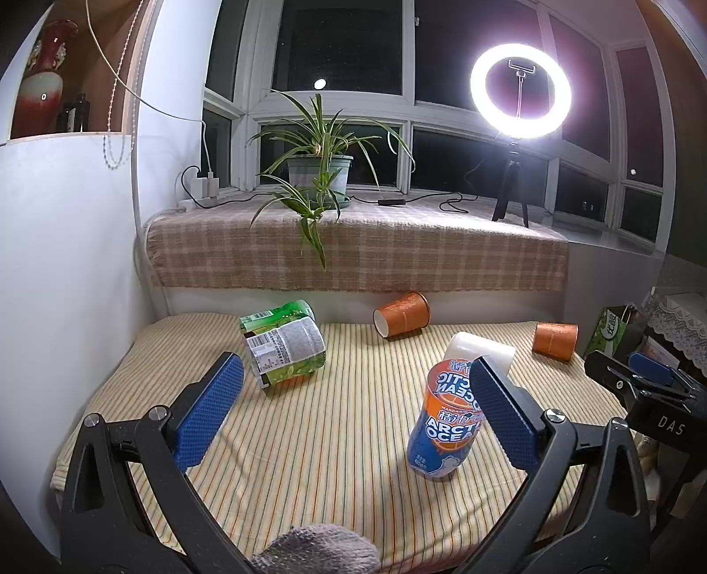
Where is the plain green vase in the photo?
The vase isn't plain green; it is red and whitish, and it stands in the alcove at the upper left.

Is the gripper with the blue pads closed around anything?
No, its jaws are open

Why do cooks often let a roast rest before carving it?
Resting helps the meat keep more of its juices when it is cut.

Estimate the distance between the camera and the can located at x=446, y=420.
18.6 centimeters.

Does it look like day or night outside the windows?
Night, it's dark outside

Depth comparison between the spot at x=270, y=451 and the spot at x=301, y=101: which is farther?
The spot at x=301, y=101.

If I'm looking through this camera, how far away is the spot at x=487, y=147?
112.2 centimeters.

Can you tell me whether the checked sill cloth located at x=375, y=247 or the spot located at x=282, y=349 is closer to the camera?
The spot located at x=282, y=349.

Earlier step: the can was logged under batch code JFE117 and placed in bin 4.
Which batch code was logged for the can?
JFE117

